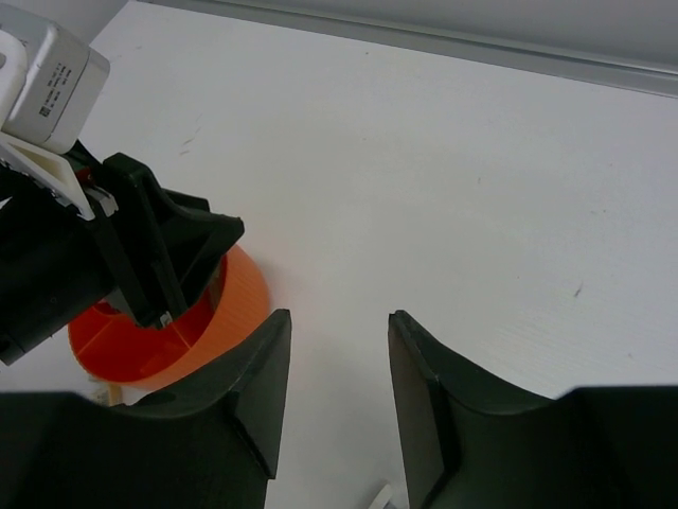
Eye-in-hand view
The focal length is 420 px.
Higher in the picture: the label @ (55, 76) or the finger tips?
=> The label @ (55, 76).
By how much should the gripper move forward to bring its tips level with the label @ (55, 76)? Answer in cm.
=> About 7.2 centimeters.
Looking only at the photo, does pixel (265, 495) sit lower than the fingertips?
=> Yes.
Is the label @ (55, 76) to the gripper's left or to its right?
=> Left.
